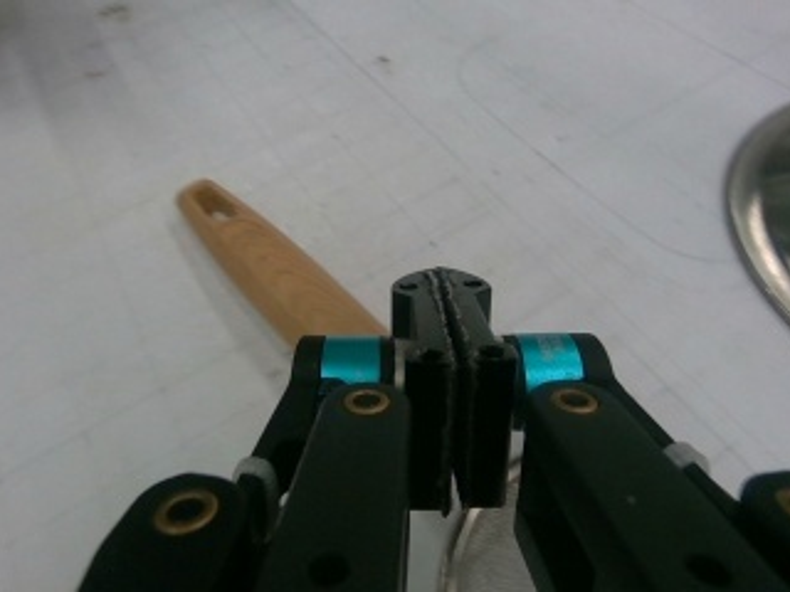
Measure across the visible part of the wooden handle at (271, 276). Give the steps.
Physical size ~ 2.2 cm
Opposite edges: (250, 299), (297, 249)
Size in pixels = sqrt((297 - 250)**2 + (299 - 249)**2) = 69 px
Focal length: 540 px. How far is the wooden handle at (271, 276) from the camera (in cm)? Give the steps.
Distance = focal length * physical size / size in pixels = 540 * 2.2 / 69 = 17.2 cm
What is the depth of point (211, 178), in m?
0.21
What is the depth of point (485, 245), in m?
0.18
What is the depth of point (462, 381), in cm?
7.8
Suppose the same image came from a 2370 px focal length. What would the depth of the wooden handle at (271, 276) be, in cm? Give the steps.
Distance = focal length * physical size / size in pixels = 2370 * 2.2 / 69 = 75.6 cm
